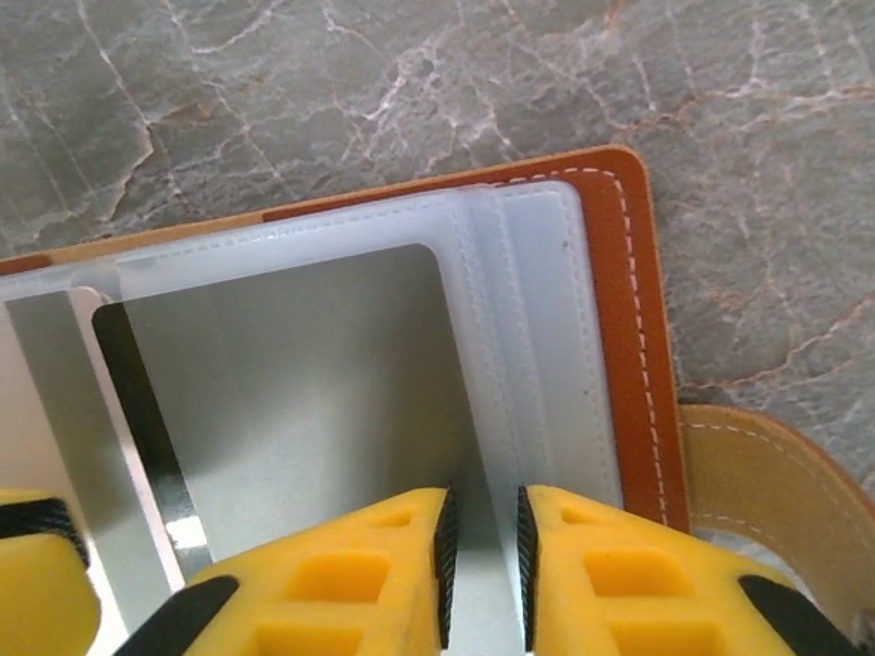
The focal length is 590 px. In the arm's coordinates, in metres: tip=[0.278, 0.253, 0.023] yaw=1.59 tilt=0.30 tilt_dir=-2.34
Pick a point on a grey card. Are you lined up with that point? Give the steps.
Grey card: pixel (298, 402)
Spot straight below the gripper: (487, 511)
Offset right in the picture ≈ -0.030 m
Offset up in the picture ≈ 0.018 m
Picture right, in the arm's axes = (cos(yaw), sin(yaw)) = (cos(1.59), sin(1.59)) = (-0.019, 1.000)
Picture up, in the arm's axes = (-sin(yaw), cos(yaw)) = (-1.000, -0.019)
Move = offset right × picture right + offset up × picture up = -0.030 × (-0.019, 1.000) + 0.018 × (-1.000, -0.019) = (-0.017, -0.030) m
Goal = tip + move = (0.278, 0.253) + (-0.017, -0.030) = (0.261, 0.223) m
Distance to move = √((-0.017)² + (-0.030)²) = 0.034 m
Lined up (within 0.02 m)? 0.034 ≥ 0.02, so no
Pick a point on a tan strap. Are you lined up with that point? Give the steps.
Tan strap: pixel (779, 492)
Spot straight below the gripper: (487, 511)
Offset right in the picture ≈ 0.043 m
Offset up in the picture ≈ 0.007 m
Picture right, in the arm's axes = (cos(yaw), sin(yaw)) = (cos(1.59), sin(1.59)) = (-0.019, 1.000)
Picture up, in the arm's axes = (-sin(yaw), cos(yaw)) = (-1.000, -0.019)
Move = offset right × picture right + offset up × picture up = 0.043 × (-0.019, 1.000) + 0.007 × (-1.000, -0.019) = (-0.008, 0.043) m
Goal = tip + move = (0.278, 0.253) + (-0.008, 0.043) = (0.270, 0.296) m
Distance to move = √((-0.008)² + 0.043²) = 0.044 m
Lined up (within 0.02 m)? 0.044 ≥ 0.02, so no
